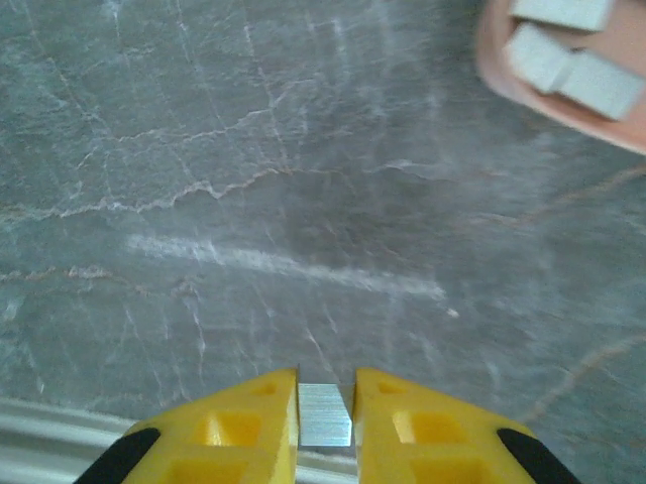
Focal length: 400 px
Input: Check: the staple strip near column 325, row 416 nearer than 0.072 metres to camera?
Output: no
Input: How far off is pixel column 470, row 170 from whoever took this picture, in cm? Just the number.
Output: 12.4
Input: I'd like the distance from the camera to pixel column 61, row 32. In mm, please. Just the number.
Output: 121
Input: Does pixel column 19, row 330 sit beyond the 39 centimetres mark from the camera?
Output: no
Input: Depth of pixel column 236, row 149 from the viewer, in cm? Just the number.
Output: 12.8
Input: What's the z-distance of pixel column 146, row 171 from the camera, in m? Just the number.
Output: 0.133
